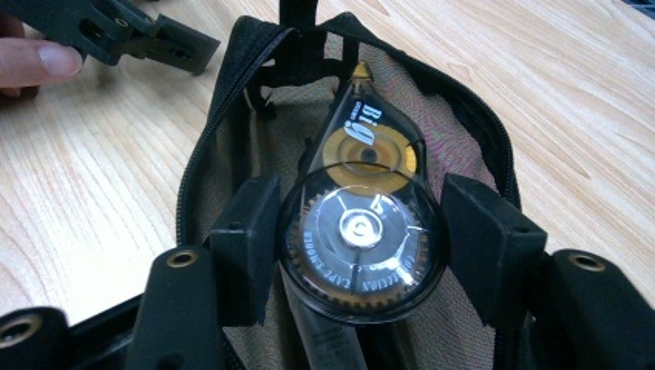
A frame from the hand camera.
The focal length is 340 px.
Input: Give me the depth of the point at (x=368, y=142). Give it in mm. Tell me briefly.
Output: I'd say 100mm.
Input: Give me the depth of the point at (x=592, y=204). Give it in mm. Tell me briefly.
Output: I'd say 186mm.
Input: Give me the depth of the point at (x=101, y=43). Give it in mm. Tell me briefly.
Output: I'd say 149mm.
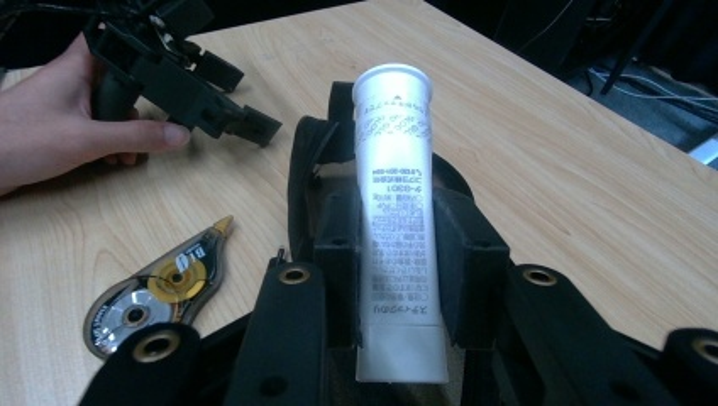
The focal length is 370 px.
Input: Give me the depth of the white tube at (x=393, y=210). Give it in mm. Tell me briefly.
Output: I'd say 97mm.
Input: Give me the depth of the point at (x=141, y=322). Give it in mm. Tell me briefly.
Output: I'd say 193mm.
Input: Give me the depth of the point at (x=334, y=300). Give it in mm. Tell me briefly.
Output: I'd say 77mm.
